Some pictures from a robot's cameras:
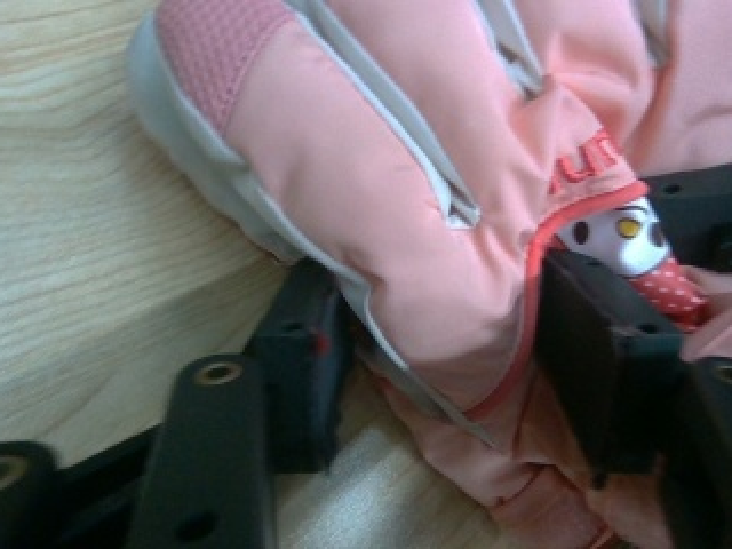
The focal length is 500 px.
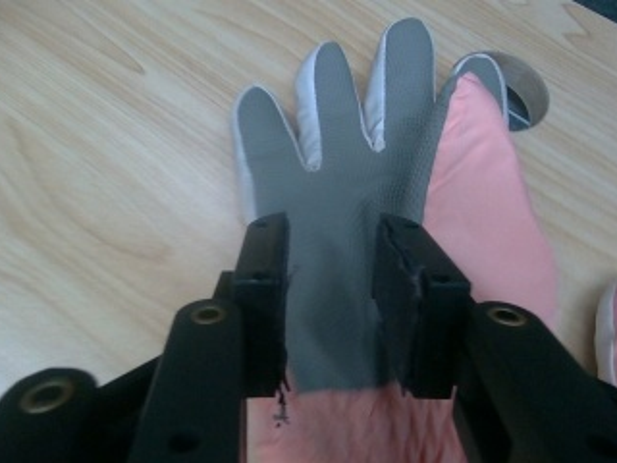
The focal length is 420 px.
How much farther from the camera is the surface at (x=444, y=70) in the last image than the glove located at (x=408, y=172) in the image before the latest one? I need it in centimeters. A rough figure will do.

14 centimeters

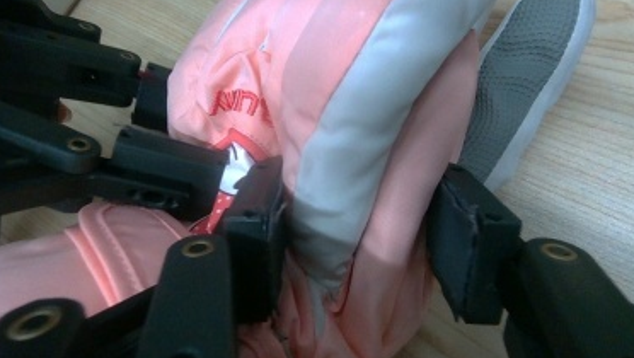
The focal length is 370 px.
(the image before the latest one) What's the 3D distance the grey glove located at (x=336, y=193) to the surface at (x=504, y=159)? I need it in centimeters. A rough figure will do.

approx. 5 centimeters

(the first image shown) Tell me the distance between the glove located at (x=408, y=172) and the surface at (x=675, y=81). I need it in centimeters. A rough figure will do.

approx. 6 centimeters

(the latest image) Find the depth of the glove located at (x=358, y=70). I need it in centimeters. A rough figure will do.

approx. 7 centimeters

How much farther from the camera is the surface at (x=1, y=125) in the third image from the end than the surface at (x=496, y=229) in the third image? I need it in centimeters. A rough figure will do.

3 centimeters

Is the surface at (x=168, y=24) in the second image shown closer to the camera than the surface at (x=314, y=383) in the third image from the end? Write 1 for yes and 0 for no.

0

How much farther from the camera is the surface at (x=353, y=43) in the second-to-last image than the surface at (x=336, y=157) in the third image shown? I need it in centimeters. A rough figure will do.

14 centimeters

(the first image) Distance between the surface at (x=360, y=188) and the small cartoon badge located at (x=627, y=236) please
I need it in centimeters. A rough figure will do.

approx. 5 centimeters

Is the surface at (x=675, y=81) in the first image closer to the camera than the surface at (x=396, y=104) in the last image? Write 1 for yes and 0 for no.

0

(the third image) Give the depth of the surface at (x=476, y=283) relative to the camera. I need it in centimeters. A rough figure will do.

approx. 7 centimeters

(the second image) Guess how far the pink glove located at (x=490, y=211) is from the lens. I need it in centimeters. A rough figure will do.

approx. 11 centimeters

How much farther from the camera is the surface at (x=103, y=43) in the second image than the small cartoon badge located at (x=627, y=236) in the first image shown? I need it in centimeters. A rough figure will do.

12 centimeters

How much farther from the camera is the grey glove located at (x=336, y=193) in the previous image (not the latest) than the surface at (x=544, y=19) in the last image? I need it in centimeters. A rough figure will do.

3 centimeters

